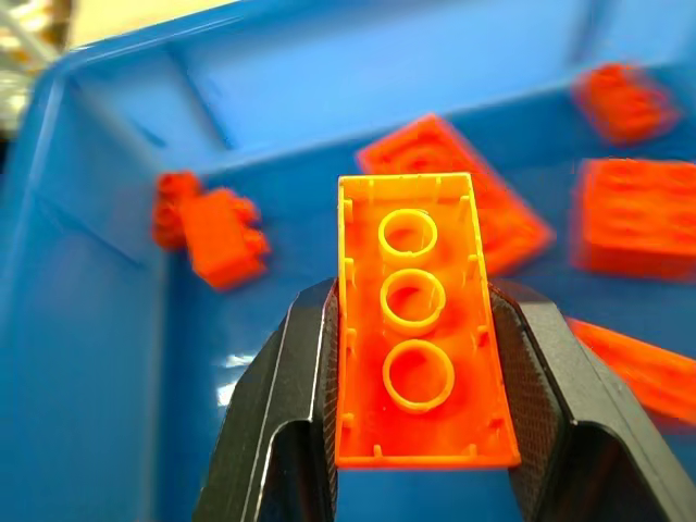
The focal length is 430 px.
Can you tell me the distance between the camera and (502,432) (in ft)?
0.242

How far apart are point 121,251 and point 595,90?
19.4cm

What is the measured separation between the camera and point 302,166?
0.614 feet

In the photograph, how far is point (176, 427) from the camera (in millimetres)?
144

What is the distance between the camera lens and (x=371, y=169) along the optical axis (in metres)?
0.159

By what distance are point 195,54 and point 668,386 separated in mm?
177

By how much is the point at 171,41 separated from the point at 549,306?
5.69 inches

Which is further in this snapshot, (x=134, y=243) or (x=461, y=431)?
(x=134, y=243)

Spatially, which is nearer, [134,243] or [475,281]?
[475,281]

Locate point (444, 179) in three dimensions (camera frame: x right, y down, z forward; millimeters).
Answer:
(24, -19, 103)

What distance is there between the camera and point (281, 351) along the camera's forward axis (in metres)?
0.071

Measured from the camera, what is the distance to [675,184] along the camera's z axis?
133 mm

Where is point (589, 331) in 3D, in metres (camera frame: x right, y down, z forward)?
(0.067, 0.019, 0.116)

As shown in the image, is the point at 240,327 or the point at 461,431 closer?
the point at 461,431

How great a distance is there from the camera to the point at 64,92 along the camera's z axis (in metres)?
0.145

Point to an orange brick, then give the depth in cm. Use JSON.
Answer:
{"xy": [419, 327], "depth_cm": 8.8}

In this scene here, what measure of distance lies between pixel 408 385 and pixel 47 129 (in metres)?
0.137

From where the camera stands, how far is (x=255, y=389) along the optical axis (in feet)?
0.213
